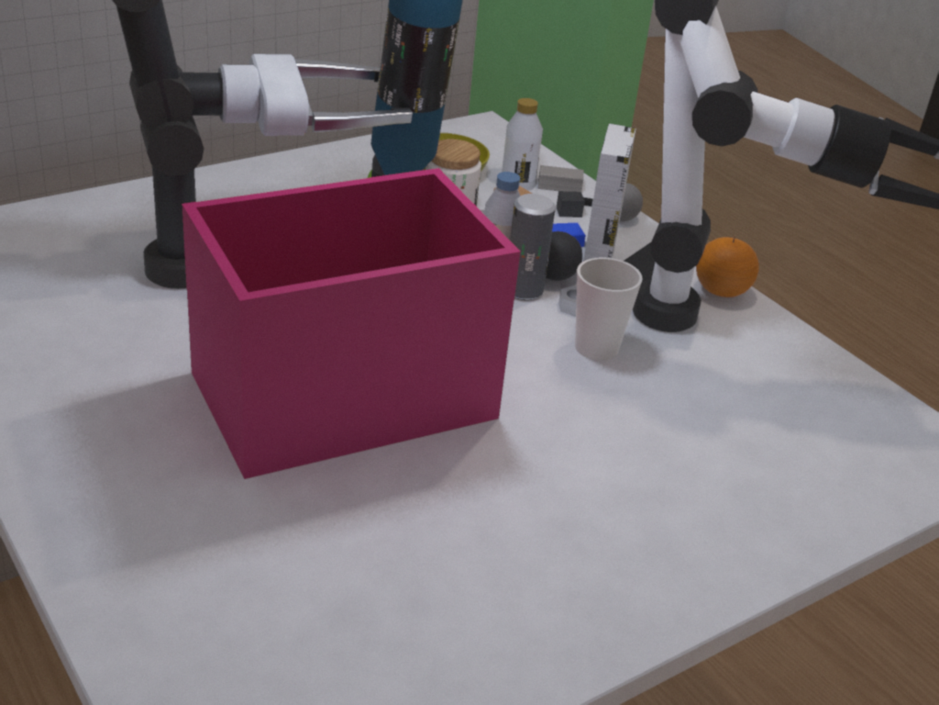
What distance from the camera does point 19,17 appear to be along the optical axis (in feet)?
5.400

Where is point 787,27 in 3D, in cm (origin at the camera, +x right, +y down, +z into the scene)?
(129.7, -132.7, 493.3)

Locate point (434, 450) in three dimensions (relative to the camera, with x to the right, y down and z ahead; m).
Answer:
(-0.039, 0.107, 1.323)

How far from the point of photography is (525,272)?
5.133 feet

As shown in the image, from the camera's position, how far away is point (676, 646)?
1119 millimetres

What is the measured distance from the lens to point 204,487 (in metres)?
1.241

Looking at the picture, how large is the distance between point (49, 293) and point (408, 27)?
0.554m

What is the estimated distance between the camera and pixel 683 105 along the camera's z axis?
1408 millimetres

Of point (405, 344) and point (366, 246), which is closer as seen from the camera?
point (405, 344)

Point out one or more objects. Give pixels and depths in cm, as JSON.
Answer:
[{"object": "block", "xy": [570, 204], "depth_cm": 178.3}, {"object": "ball", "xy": [563, 256], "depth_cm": 159.8}]

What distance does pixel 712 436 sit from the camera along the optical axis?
138.7 centimetres

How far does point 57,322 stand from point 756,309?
0.899 m

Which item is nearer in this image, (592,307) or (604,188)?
(592,307)

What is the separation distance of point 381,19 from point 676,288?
0.752 metres

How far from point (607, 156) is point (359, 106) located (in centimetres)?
62.3

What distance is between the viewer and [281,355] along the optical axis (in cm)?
119.0

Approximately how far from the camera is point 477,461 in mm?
1314

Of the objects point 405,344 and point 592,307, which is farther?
point 592,307
